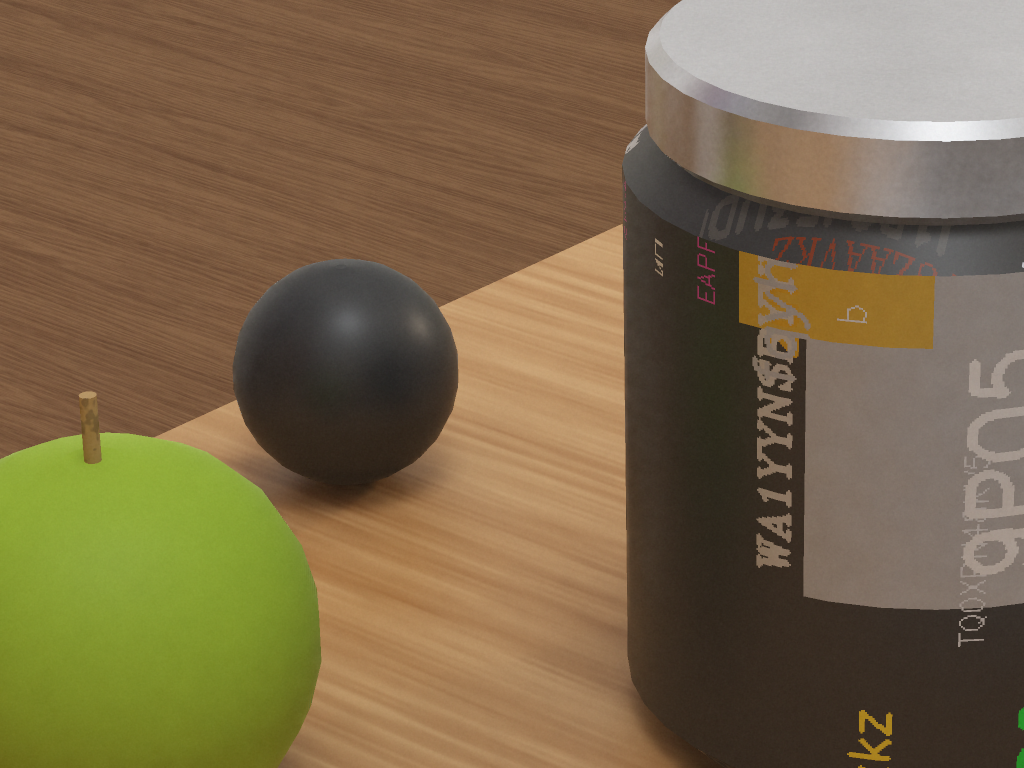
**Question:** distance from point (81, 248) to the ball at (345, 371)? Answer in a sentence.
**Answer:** I get 2455 mm.

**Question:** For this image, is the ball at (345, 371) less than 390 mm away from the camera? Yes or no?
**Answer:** No

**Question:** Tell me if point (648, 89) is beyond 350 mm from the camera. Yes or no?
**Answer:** Yes

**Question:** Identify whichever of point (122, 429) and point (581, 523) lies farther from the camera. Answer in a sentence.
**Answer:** Point (122, 429) is the farther one.

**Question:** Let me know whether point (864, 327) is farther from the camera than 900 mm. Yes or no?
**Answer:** No

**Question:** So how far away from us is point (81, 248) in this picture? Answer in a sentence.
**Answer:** It's 3015 mm away.

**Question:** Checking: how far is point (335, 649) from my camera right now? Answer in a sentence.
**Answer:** Its depth is about 556 mm.

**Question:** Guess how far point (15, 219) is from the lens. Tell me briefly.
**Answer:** Depth: 3083 mm.

